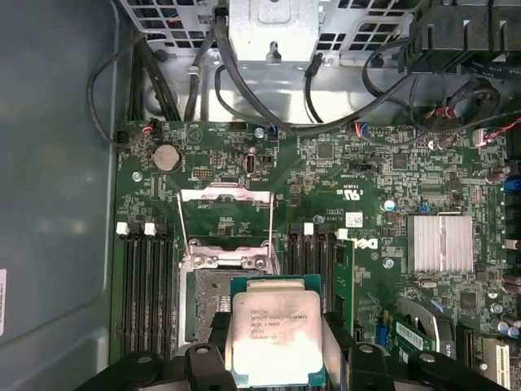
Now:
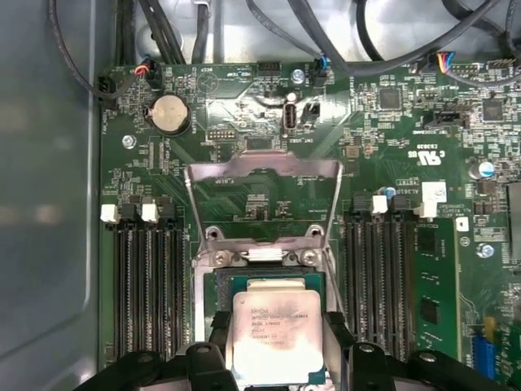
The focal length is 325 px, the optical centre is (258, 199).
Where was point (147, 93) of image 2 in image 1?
[151, 141]
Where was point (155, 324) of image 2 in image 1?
[151, 307]
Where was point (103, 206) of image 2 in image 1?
[118, 223]
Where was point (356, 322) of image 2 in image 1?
hidden
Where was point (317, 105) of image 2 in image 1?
[270, 156]
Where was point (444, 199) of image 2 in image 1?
[360, 225]
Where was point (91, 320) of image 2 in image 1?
[106, 302]
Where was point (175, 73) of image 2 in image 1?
[171, 127]
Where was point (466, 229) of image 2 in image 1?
[376, 247]
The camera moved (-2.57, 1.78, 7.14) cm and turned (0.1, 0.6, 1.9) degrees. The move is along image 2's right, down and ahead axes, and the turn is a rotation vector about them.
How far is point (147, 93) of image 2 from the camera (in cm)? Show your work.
In image 1: (151, 141)
Lens distortion: small
Corrected for the turn = (151, 141) rotated by (-0.1, -0.6, -1.9) degrees = (145, 145)
Parallax in y = 145 − 93 = 52 px
Pixels from centre = 145 − 199 = -54 px
Depth = (focal length × move down − pixels from centre × move ahead) / parallax = (325 × 1.78 − (-54) × 7.14) / 52 = (578.5 − (-385.56)) / 52 = 964.06 / 52 = 18.5 cm
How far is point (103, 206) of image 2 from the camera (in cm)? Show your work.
In image 1: (118, 223)
Lens distortion: small
Corrected for the turn = (118, 223) rotated by (-0.1, -0.6, -1.9) degrees = (115, 228)
Parallax in y = 228 − 206 = 22 px
Pixels from centre = 228 − 199 = 29 px
Depth = (focal length × move down − pixels from centre × move ahead) / parallax = (325 × 1.78 − 29 × 7.14) / 22 = (578.5 − 207.06) / 22 = 371.44 / 22 = 16.9 cm
